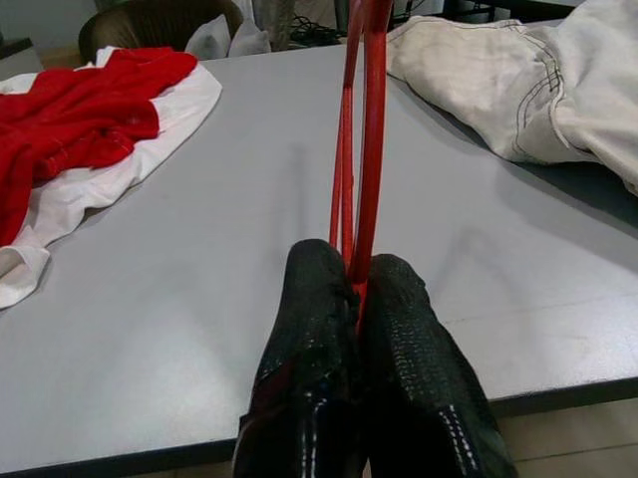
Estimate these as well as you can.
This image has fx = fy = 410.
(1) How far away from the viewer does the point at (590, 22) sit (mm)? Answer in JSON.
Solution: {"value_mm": 337}
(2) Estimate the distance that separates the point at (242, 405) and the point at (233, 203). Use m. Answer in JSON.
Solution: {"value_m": 0.170}
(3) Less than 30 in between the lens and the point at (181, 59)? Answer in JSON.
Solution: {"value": true}
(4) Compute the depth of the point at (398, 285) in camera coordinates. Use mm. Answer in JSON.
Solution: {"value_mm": 76}
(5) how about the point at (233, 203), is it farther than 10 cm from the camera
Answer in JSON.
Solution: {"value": true}
